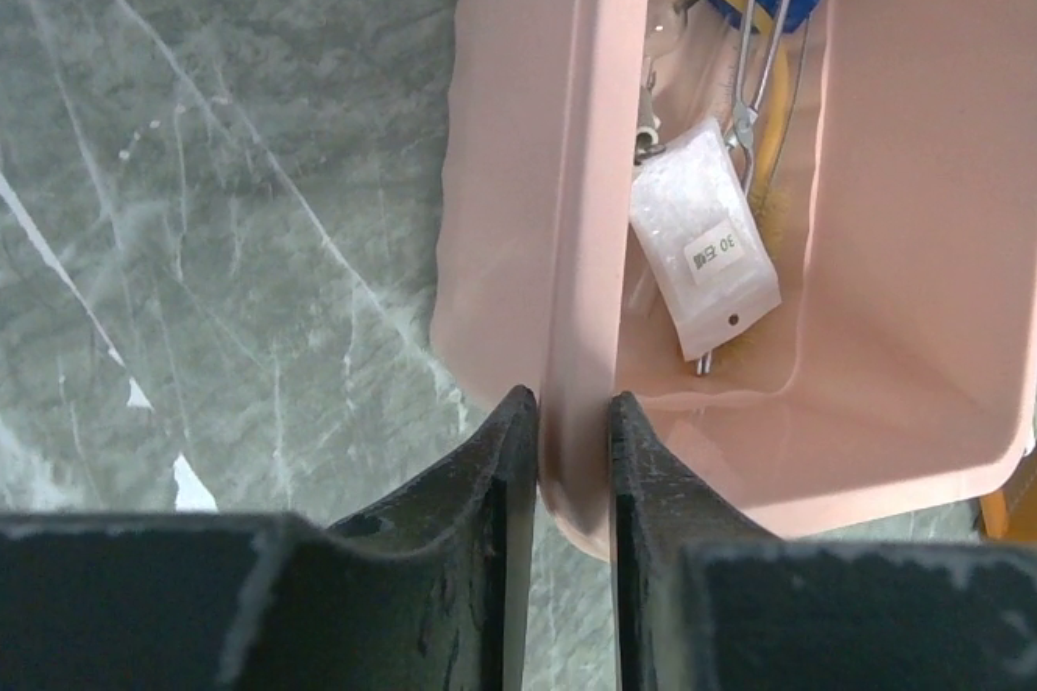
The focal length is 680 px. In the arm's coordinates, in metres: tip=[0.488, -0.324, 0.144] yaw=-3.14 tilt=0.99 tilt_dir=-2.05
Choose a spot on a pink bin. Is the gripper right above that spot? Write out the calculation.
Pink bin: pixel (861, 421)
Going straight down, the gripper lands at: (577, 399)
Error right in the picture: about 0.172 m
Error up in the picture: about -0.031 m
Picture right, in the arm's axes = (cos(yaw), sin(yaw)) = (cos(-3.14), sin(-3.14)) = (-1.000, -0.002)
Picture up, in the arm's axes = (-sin(yaw), cos(yaw)) = (0.002, -1.000)
Move = error right * picture right + error up * picture up = 0.172 * (-1.000, -0.002) + (-0.031) * (0.002, -1.000) = (-0.172, 0.031) m
Target = tip + move = (0.488, -0.324) + (-0.172, 0.031) = (0.316, -0.293) m
Length of the move = sqrt((-0.172)^2 + 0.031^2) = 0.175 m
Lined up (within 0.02 m)? 0.175 >= 0.02, so no
